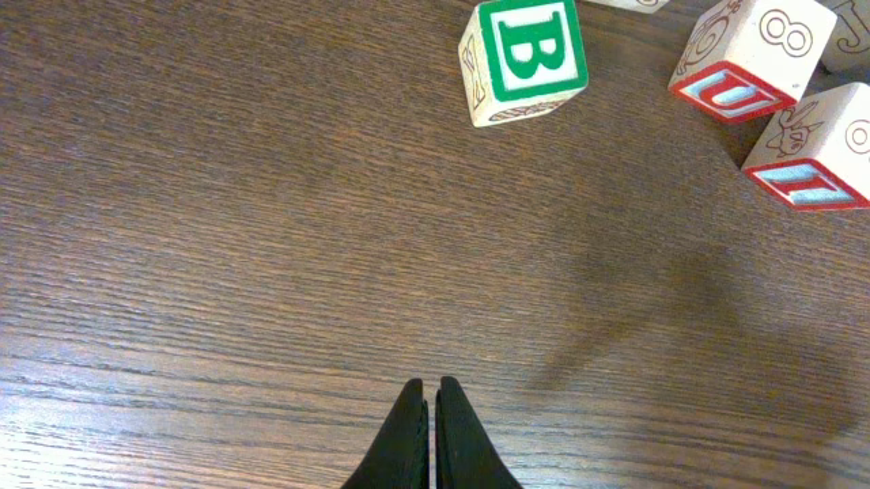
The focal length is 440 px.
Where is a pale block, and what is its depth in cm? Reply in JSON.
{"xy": [808, 162], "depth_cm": 14.5}
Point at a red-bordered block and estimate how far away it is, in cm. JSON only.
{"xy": [723, 88], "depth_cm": 15.1}
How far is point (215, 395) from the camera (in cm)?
15.1
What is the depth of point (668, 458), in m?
0.17
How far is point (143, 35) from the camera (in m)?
0.14
